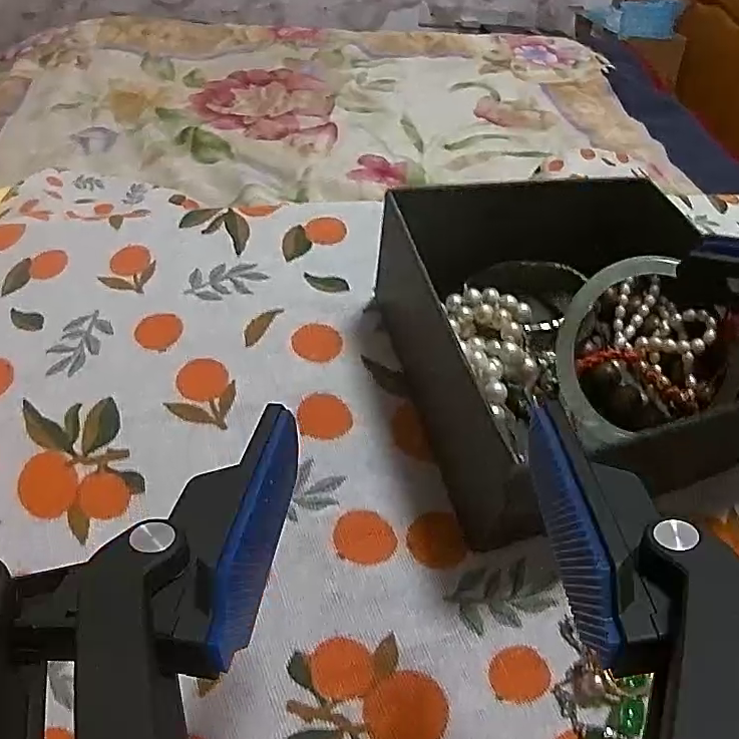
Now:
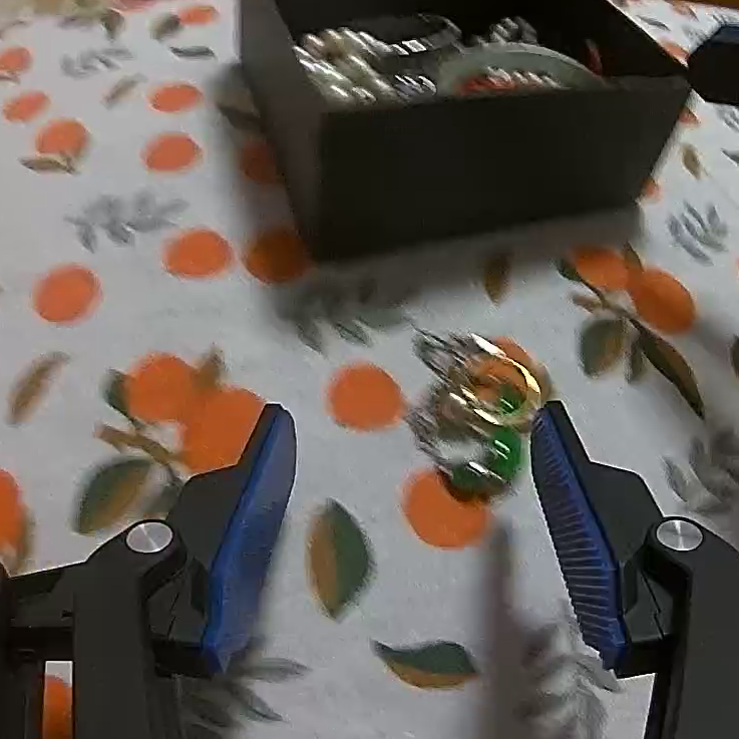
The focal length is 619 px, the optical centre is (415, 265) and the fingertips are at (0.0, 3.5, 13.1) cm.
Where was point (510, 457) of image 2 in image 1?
[634, 722]
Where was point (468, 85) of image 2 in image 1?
[602, 354]
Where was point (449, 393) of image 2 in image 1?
[587, 667]
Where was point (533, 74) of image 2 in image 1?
[657, 337]
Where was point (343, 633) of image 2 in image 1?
out of view
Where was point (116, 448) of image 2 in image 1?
[305, 720]
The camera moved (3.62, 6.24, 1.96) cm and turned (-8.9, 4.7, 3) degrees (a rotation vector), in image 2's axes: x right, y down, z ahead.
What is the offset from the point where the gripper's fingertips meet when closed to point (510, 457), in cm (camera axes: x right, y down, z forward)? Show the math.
Match in image 1: (634, 722)
Lens distortion: too large to triangulate
Depth ≈ 14.8 cm
Right of the camera ≈ 2.4 cm
Down from the camera ≈ 4.8 cm
From the fingertips = (right, down, depth) - fingertips = (2.4, 4.8, 14.8) - (0.0, 3.5, 13.1) = (2.4, 1.3, 1.7) cm
If I closed now, would that point be between the fingertips? maybe
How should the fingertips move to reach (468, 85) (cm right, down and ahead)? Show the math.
Match in image 1: (602, 354)
Lens distortion: small
Corrected for the turn = (602, 354) rotated by (8.9, -4.7, -3) degrees = (548, 248)
Parallax in y = 248 - 85 = 163 px
Pixels from centre = 248 - 265 = -17 px
Depth = (focal length · move down - pixels from centre · move ahead) / parallax = (619 · 6.24 - (-17) · 1.96) / 163 = (3862.56 - (-33.32)) / 163 = 3895.88 / 163 = 23.9 cm
Right of the camera ≈ 2.1 cm
Down from the camera ≈ -7.2 cm
From the fingertips = (right, down, depth) - fingertips = (2.1, -7.2, 23.9) - (0.0, 3.5, 13.1) = (2.1, -10.7, 10.8) cm
If I closed now, would that point be between the fingertips? no
